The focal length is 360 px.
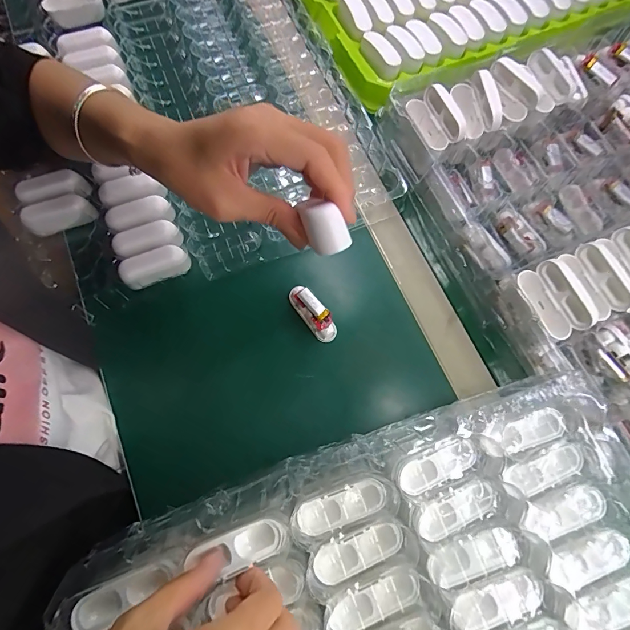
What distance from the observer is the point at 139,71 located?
437 mm

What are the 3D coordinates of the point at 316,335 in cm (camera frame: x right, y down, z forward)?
(0.2, 2.0, 35.0)

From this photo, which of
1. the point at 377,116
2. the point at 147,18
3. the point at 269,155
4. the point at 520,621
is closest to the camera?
the point at 269,155

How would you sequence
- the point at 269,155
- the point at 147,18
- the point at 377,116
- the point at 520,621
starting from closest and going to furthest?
1. the point at 269,155
2. the point at 520,621
3. the point at 377,116
4. the point at 147,18

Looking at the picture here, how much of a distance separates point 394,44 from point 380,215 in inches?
8.16

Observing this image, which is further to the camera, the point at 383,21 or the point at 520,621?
the point at 383,21

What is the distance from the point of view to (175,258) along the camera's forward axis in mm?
351

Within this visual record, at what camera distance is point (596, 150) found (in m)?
0.398

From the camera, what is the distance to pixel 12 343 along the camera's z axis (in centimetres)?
23.0

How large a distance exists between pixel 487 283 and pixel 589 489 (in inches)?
7.62

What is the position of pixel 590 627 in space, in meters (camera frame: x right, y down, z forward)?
(0.187, 0.212, 0.246)

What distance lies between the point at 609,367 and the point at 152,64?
58.7 cm

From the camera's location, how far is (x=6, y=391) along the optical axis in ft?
0.693

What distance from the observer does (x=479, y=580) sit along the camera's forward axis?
253 mm

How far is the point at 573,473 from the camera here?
10.64 inches

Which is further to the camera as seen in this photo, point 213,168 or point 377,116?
point 377,116

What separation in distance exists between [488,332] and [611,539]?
0.182 m

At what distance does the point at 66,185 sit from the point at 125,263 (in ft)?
0.378

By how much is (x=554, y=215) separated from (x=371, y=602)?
391 millimetres

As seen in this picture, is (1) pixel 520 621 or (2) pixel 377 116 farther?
(2) pixel 377 116

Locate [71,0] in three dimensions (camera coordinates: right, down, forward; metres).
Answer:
(-0.296, -0.381, 0.438)

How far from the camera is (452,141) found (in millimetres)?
361

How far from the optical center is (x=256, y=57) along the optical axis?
1.442 ft
